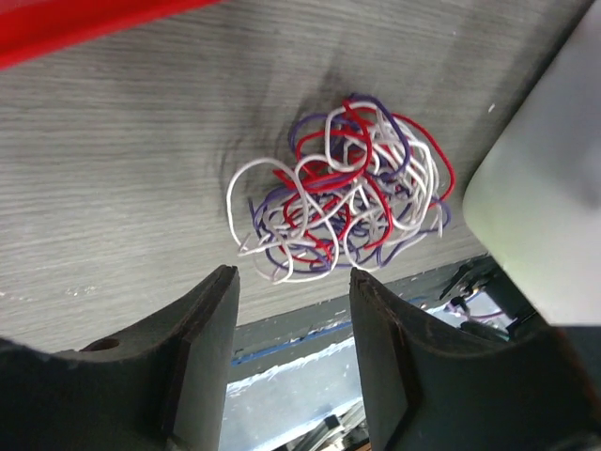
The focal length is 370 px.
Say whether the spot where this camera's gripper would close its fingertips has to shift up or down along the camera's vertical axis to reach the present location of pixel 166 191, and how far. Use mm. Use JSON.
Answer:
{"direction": "up", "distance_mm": 34}

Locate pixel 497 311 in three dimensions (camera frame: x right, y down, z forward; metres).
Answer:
(0.270, 0.116, 0.504)

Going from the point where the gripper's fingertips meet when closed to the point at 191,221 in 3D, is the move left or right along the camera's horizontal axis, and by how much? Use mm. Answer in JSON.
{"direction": "left", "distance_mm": 50}

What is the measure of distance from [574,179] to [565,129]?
30mm

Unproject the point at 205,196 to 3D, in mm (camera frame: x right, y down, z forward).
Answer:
(-44, -14, 170)

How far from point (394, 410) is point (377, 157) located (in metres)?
0.104

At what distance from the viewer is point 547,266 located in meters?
0.230

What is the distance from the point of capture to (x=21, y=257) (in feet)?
0.484

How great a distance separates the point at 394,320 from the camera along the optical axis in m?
0.086

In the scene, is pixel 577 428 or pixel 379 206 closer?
pixel 577 428

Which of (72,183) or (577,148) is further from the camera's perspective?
(577,148)

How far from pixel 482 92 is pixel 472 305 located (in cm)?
39.8

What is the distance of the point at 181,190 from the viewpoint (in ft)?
0.527

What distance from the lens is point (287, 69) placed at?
0.466 ft

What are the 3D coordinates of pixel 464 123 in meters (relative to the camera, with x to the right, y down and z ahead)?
(0.100, -0.064, 0.225)

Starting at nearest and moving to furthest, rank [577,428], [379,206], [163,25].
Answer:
[577,428] < [163,25] < [379,206]

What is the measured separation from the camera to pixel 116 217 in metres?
0.155

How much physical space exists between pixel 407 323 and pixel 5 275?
0.525 ft

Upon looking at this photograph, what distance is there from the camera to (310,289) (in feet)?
0.968

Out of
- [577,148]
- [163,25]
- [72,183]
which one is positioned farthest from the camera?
[577,148]

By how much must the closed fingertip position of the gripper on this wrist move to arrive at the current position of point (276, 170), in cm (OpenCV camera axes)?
(-0.9, -4.5, 2.7)

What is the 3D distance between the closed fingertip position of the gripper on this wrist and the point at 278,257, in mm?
83

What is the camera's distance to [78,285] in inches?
6.81

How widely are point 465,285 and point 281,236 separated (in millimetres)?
391

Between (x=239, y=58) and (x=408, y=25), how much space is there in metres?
0.075

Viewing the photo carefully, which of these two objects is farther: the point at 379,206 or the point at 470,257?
the point at 470,257

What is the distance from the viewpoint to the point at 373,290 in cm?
10.9
